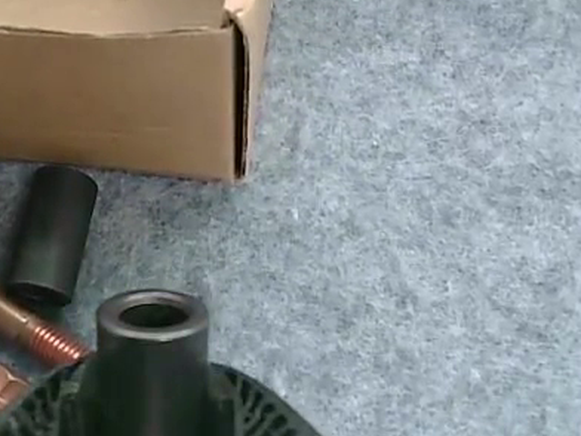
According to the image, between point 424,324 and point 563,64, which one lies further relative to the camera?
point 563,64

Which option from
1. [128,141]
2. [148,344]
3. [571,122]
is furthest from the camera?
[571,122]

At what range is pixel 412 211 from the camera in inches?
7.57

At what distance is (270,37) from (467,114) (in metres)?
0.07

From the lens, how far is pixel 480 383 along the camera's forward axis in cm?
17.1

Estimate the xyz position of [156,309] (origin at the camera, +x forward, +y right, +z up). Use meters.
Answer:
(0.117, -0.024, -0.016)

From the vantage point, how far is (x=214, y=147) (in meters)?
0.17

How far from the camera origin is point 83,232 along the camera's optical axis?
0.17 metres

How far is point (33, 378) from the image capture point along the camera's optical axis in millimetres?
167

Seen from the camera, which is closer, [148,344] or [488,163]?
[148,344]

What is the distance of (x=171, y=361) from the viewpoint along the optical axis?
0.347 feet

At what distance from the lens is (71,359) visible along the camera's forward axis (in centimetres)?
16.0

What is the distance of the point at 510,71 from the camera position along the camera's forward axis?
216 millimetres

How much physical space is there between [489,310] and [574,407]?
0.099ft

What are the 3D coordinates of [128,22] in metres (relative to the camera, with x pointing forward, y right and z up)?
(0.215, -0.052, 0.062)

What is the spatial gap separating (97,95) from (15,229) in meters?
0.06

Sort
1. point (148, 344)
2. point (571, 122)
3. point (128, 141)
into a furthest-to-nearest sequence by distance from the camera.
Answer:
point (571, 122) → point (128, 141) → point (148, 344)

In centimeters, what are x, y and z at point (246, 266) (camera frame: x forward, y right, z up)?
(18.2, -1.2, -1.3)

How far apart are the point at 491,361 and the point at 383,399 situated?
0.097 feet

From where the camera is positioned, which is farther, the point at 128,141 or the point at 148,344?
the point at 128,141

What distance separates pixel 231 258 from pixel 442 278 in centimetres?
5.7

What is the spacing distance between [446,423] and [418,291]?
0.04 m

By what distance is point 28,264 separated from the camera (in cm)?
16.3
